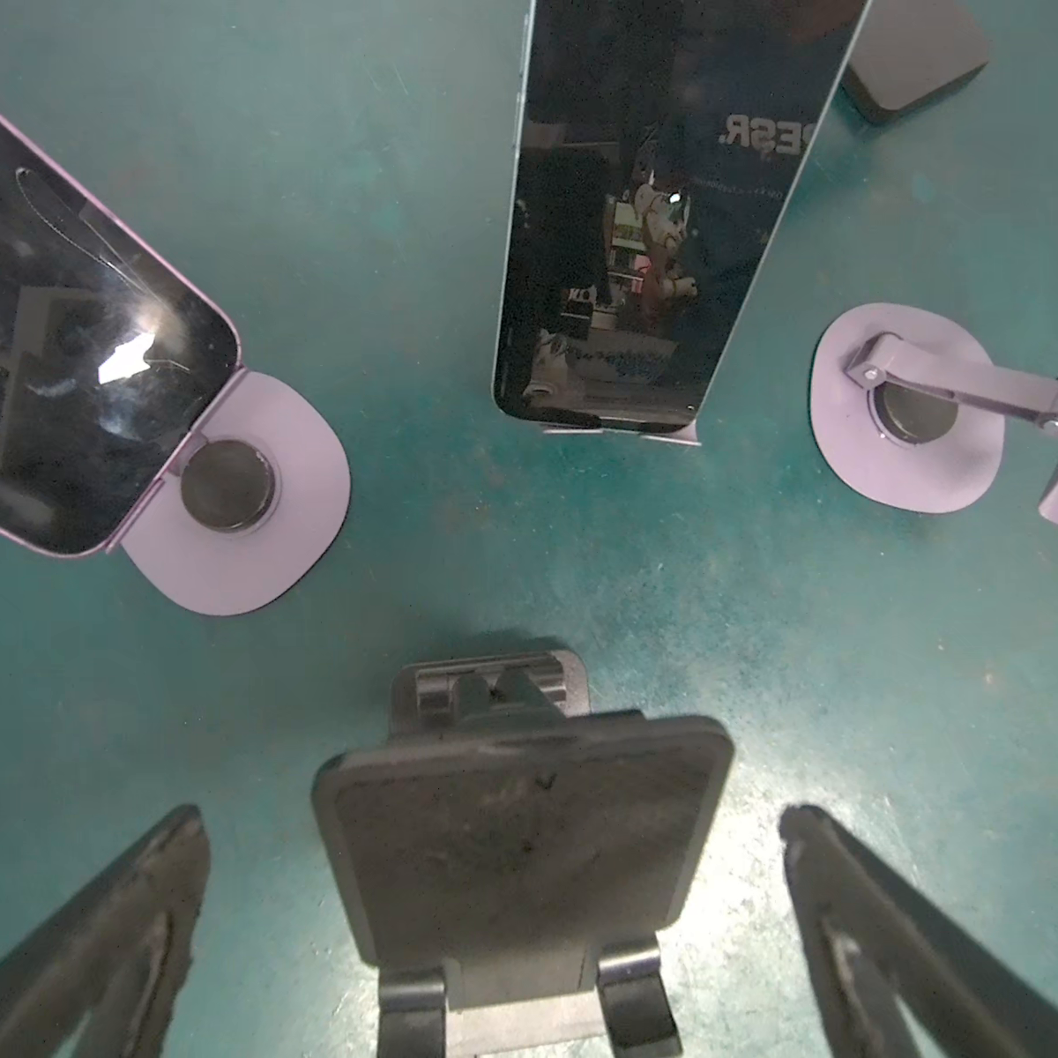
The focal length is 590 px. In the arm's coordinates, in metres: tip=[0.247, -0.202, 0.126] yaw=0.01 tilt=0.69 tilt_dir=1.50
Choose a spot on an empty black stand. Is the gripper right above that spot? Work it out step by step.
Empty black stand: pixel (521, 852)
Going straight down, the gripper lands at: (484, 839)
Gap right in the image ≈ 0.007 m
Gap up in the image ≈ -0.004 m
Image right, in the arm's axes = (cos(yaw), sin(yaw)) = (cos(0.01), sin(0.01)) = (1.000, 0.010)
Image up, in the arm's axes = (-sin(yaw), cos(yaw)) = (-0.010, 1.000)
Move = gap right · image right + gap up · image up = 0.007 · (1.000, 0.010) + (-0.004) · (-0.010, 1.000) = (0.007, -0.004) m
Goal = tip + move = (0.247, -0.202) + (0.007, -0.004) = (0.254, -0.206) m
Length of the move = √(0.007² + (-0.004)²) = 0.008 m
Lined up (within 0.02 m)? 0.008 < 0.02, so yes
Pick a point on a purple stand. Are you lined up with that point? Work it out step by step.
Purple stand: pixel (243, 523)
Going straight down, the gripper lands at: (484, 839)
Gap right in the image ≈ -0.080 m
Gap up in the image ≈ 0.072 m
Image right, in the arm's axes = (cos(yaw), sin(yaw)) = (cos(0.01), sin(0.01)) = (1.000, 0.010)
Image up, in the arm's axes = (-sin(yaw), cos(yaw)) = (-0.010, 1.000)
Move = gap right · image right + gap up · image up = -0.080 · (1.000, 0.010) + 0.072 · (-0.010, 1.000) = (-0.081, 0.071) m
Goal = tip + move = (0.247, -0.202) + (-0.081, 0.071) = (0.166, -0.131) m
Length of the move = √((-0.081)² + 0.071²) = 0.108 m
Lined up (within 0.02 m)? 0.108 ≥ 0.02, so no
